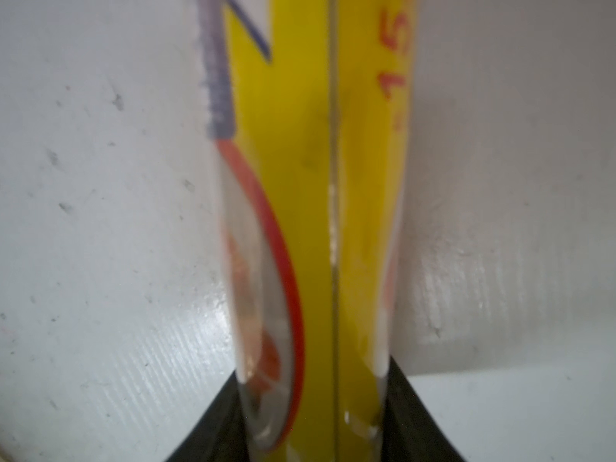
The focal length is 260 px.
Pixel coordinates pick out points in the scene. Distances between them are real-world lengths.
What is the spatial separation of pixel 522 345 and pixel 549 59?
0.269 feet

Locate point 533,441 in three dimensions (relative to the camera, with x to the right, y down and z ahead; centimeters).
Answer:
(8.9, 7.7, 10.2)

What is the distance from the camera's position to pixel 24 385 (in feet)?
0.381

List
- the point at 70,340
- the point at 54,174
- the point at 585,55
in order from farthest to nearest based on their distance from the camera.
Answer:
the point at 70,340 → the point at 54,174 → the point at 585,55

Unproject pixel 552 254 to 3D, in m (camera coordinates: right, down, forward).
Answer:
(0.075, 0.007, 0.078)

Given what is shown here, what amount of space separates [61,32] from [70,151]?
0.030 m

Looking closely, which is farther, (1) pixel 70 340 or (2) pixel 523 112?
(1) pixel 70 340

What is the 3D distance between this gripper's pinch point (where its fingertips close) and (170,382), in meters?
0.061

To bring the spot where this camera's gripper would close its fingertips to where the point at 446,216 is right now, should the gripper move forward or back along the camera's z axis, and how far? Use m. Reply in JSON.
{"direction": "back", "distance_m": 0.018}

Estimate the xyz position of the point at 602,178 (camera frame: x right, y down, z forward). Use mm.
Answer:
(81, -14, 70)

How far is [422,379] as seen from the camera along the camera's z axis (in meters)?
0.098

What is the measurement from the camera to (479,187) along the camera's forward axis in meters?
0.074

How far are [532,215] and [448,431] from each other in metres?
0.085

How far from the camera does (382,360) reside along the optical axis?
92 millimetres

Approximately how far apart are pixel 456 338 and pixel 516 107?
70mm

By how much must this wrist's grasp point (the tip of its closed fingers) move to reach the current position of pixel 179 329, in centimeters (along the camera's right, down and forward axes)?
(-5.0, -1.4, 0.4)

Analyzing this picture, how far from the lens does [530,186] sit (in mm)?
73

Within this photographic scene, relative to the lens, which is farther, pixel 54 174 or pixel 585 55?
pixel 54 174

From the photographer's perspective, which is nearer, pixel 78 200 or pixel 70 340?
pixel 78 200

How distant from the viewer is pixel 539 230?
0.076 meters

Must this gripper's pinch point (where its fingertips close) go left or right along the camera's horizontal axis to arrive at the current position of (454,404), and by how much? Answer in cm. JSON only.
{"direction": "right", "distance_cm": 5.5}

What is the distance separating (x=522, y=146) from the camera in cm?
7.0

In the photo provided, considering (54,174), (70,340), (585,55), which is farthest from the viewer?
(70,340)

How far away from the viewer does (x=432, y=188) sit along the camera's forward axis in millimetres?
76

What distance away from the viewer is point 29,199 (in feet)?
0.284

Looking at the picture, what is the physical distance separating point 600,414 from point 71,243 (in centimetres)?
19.9
